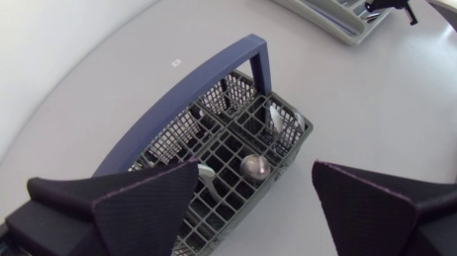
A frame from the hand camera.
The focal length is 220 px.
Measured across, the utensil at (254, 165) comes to 2.8cm.
